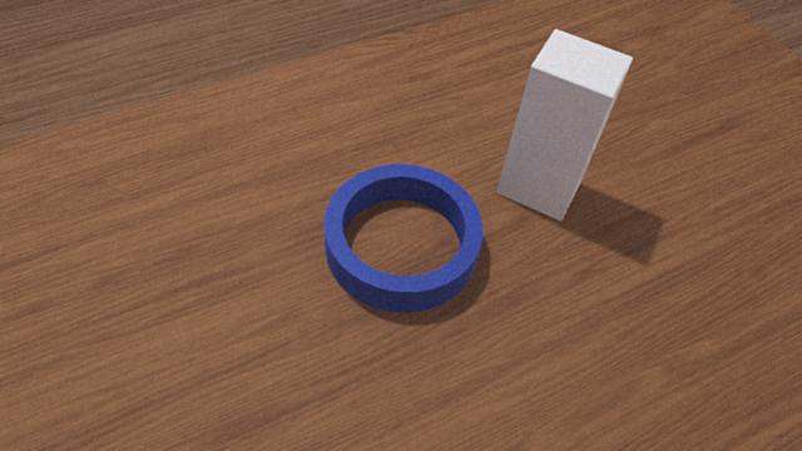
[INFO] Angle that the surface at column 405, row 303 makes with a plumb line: 0 deg
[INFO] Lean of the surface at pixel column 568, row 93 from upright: 0 deg
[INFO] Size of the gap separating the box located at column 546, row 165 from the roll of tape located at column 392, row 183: 3 centimeters
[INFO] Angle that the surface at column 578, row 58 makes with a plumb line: 90 deg
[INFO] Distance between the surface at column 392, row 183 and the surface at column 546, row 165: 10 centimeters
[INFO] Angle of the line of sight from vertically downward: 37 deg
